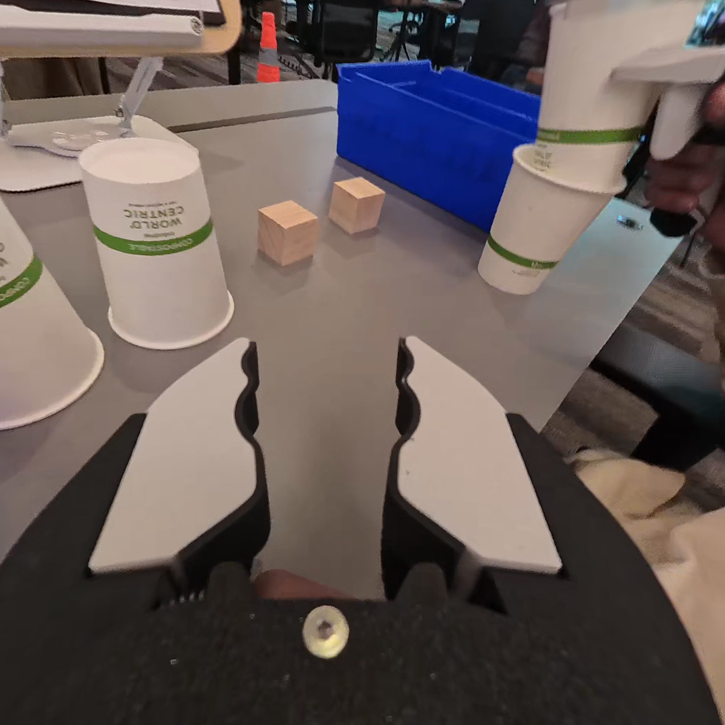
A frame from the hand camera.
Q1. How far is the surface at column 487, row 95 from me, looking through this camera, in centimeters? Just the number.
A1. 57.4

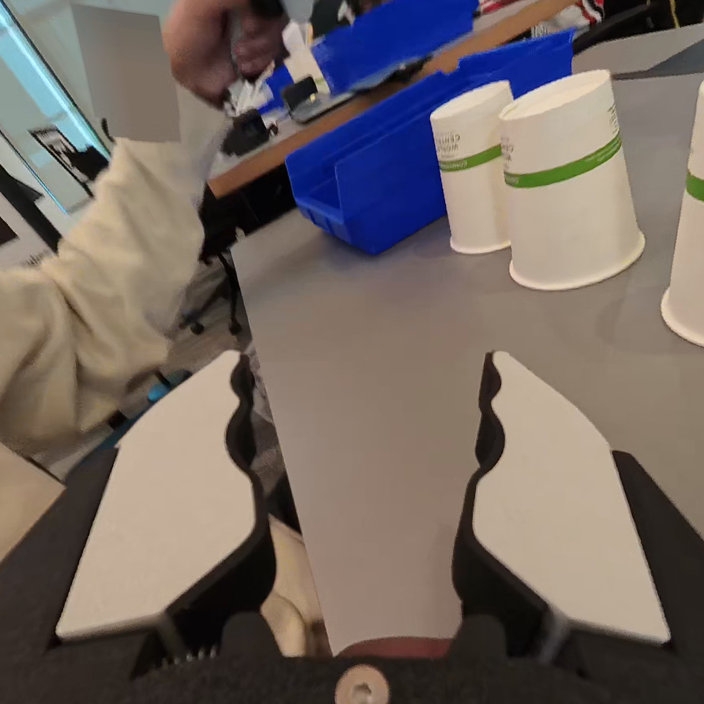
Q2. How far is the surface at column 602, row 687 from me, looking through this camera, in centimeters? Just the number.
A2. 4.9

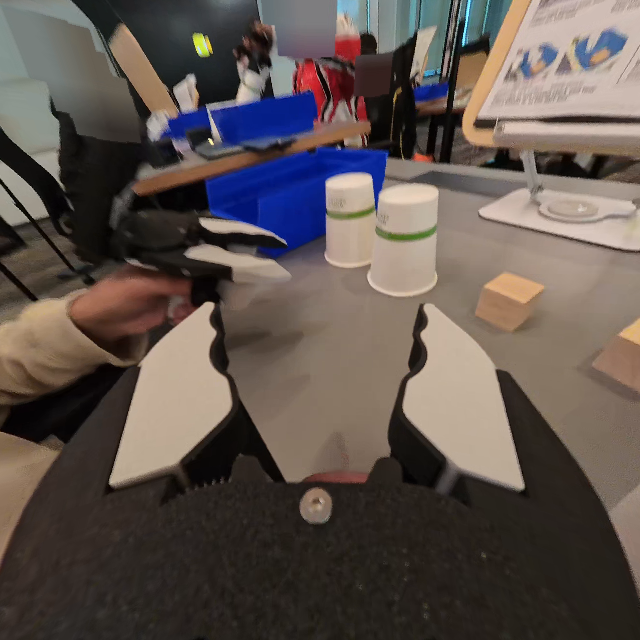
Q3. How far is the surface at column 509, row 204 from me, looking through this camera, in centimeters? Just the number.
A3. 48.6

